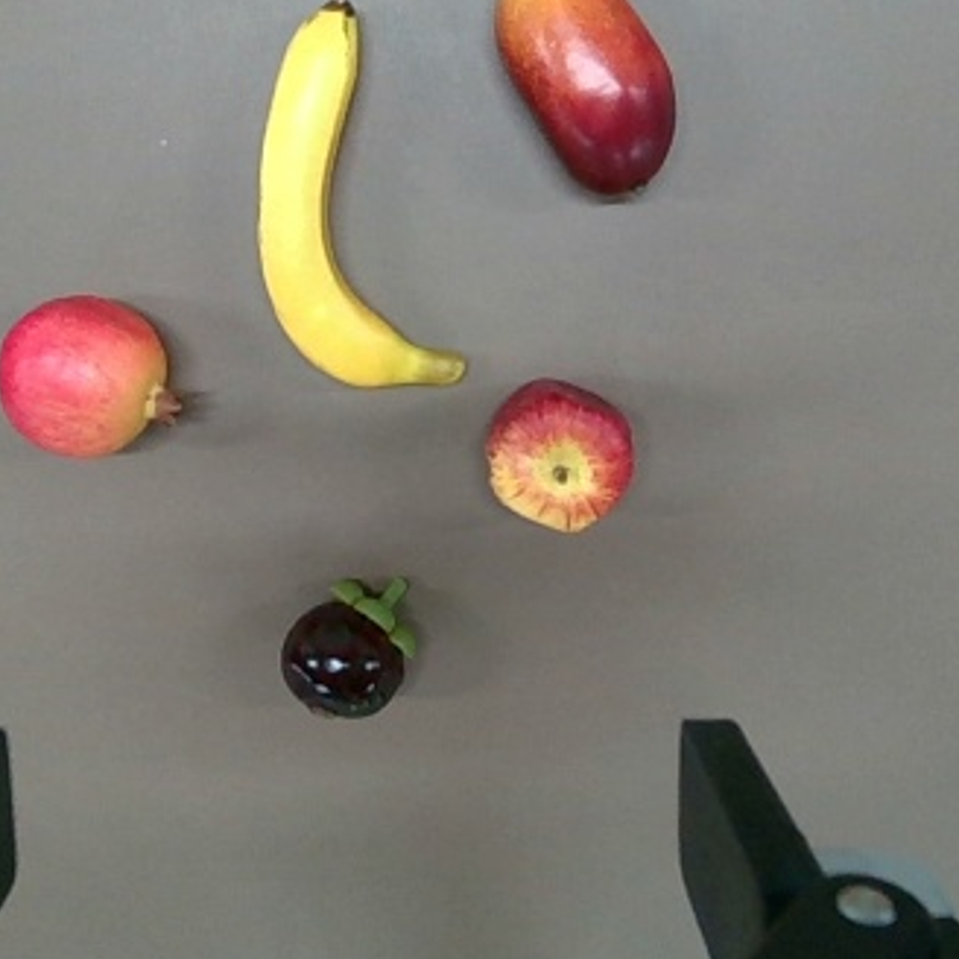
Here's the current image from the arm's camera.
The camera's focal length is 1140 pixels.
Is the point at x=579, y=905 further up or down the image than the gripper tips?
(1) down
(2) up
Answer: (1) down
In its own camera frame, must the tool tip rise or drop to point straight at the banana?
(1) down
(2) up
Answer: (2) up
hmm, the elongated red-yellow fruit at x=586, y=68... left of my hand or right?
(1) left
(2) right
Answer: (2) right
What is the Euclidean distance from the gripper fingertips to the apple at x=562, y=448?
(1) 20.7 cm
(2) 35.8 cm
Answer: (2) 35.8 cm
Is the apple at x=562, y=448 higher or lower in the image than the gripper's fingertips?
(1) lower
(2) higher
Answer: (2) higher
